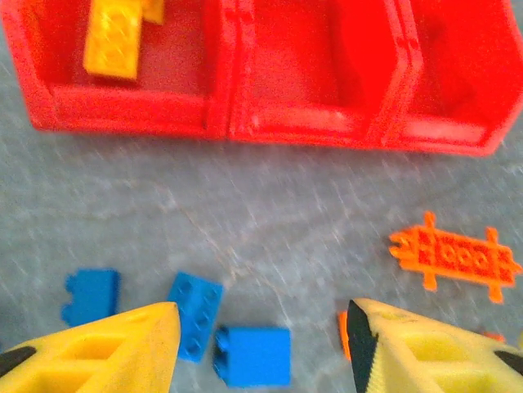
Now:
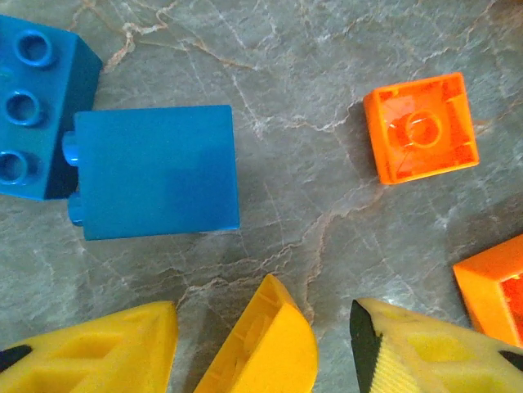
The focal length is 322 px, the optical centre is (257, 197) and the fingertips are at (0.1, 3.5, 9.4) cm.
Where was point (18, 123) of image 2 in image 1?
[200, 329]
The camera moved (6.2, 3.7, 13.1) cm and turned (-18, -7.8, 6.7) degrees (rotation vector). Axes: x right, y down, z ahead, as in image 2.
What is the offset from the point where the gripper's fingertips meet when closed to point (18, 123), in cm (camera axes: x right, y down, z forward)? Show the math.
In image 1: (200, 329)
Lens distortion: small
Without the rotation = (200, 329) rotated by (18, 7.8, -6.7) degrees = (256, 223)
Parallax in x = 256 - 18 = 238 px
Pixels from centre = 256 - 257 = -1 px
Depth = (focal length * move right - pixels from centre * move ahead) / parallax = (322 * 6.2 - (-1) * 13.1) / 238 = (1996.4 - (-13.1)) / 238 = 2009.5 / 238 = 8.4 cm
Right of the camera = (x - centre x) * depth / focal length = (18 - 257) * 8.4 / 322 = -6.2 cm
Down from the camera = (y - centre y) * depth / focal length = (123 - 197) * 8.4 / 322 = -1.9 cm
From the fingertips = (right, down, depth) - fingertips = (-6.2, -1.9, 8.4) - (0.1, 3.5, 9.4) = (-6.3, -5.4, -1.0) cm
Between the fingers? no
